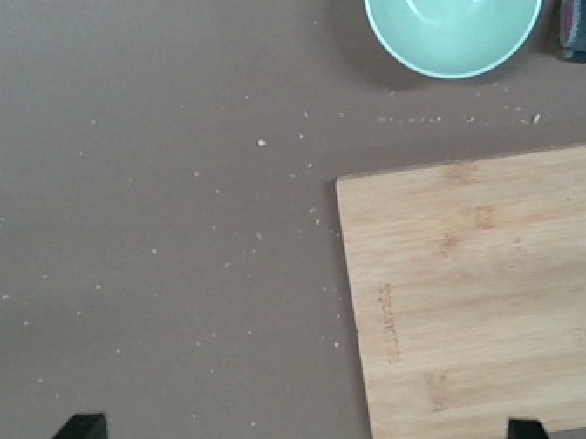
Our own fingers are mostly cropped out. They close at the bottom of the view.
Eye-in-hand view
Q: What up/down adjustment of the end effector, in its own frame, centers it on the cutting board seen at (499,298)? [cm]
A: It's 6.9 centimeters down.
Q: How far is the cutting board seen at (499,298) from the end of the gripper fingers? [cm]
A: That's about 39.0 centimeters.
